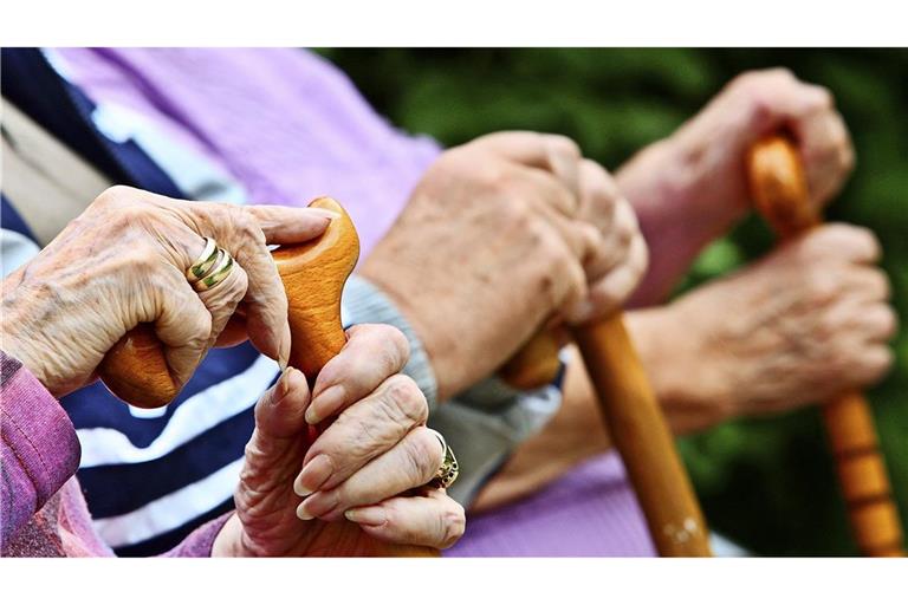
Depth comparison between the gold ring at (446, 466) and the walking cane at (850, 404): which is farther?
The walking cane

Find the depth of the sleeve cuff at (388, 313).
30.7 inches

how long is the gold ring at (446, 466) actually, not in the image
0.7 inches

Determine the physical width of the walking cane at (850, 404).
0.8 inches

